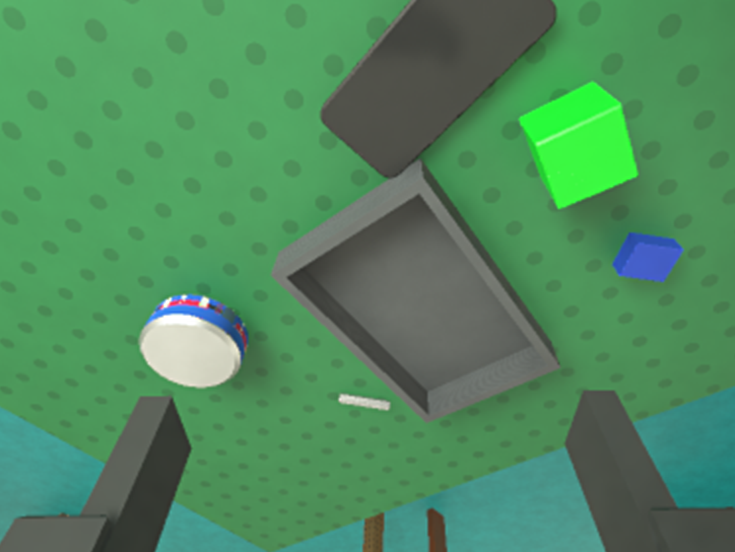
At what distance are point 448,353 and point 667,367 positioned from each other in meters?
0.204

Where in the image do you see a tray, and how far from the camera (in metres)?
(416,296), 0.397 metres

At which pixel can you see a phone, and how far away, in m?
(440, 52), 0.281 m

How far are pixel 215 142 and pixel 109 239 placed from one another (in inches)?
5.07

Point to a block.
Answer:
(647, 257)

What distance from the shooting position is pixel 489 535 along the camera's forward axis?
7.600ft

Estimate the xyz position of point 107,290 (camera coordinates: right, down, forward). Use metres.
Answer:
(-0.222, 0.013, 0.413)

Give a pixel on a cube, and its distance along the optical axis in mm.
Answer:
(580, 144), 270 mm

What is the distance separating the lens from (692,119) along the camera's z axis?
304mm

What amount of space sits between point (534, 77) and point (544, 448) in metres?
0.394

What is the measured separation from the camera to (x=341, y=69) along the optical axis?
0.977ft

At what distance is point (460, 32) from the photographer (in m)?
0.274

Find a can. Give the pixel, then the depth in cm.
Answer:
[194, 342], 39.6 cm

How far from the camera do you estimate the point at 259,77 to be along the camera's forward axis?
30.3 cm

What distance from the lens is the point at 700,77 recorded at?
0.949ft

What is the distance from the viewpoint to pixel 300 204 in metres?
0.355

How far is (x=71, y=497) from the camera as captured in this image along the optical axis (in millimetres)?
2271

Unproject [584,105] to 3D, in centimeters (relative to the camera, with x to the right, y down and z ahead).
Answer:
(12.7, -9.9, 27.6)
